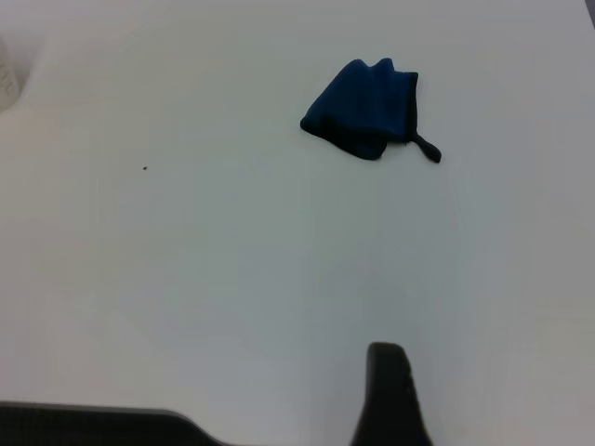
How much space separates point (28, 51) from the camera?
693 mm

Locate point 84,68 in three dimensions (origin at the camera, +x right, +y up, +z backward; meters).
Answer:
(-0.247, 0.190, -0.677)

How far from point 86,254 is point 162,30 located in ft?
1.057

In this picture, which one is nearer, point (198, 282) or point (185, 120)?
point (198, 282)

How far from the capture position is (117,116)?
63.6cm

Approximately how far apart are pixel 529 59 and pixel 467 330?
364 millimetres

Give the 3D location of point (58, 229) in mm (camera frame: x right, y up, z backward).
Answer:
(-229, -1, -558)

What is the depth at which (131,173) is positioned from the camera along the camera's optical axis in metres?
0.593

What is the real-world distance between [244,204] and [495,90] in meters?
0.320

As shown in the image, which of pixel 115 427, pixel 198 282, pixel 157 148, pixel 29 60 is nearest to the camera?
pixel 115 427

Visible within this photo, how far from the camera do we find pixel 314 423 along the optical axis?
17.99 inches

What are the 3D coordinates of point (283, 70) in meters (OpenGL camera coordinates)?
(-0.011, 0.187, -0.673)

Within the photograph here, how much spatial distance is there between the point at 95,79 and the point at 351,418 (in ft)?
1.569

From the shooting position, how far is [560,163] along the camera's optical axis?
596 millimetres

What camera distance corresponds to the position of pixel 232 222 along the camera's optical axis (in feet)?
1.838

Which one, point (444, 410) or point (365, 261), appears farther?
point (365, 261)

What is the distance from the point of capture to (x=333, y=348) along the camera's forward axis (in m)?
0.490

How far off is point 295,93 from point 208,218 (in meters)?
0.192

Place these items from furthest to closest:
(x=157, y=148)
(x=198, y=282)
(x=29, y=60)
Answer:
(x=29, y=60) > (x=157, y=148) > (x=198, y=282)

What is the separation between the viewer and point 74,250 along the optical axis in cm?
54.5

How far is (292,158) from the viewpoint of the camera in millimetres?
603

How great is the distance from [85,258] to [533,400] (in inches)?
16.31

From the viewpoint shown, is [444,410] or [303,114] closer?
[444,410]
